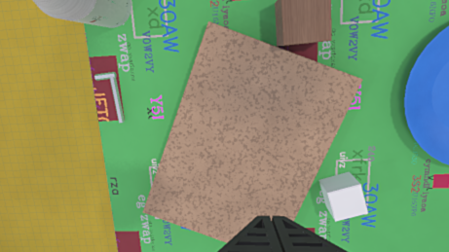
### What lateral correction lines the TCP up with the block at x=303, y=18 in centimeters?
right 6.3

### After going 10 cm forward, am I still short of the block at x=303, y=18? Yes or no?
Yes.

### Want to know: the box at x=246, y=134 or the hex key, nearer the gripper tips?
box

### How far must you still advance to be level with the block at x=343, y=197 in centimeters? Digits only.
23.0

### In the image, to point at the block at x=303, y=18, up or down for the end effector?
up

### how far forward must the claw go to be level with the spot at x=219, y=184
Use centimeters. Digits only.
25.3

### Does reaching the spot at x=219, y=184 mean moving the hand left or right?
left

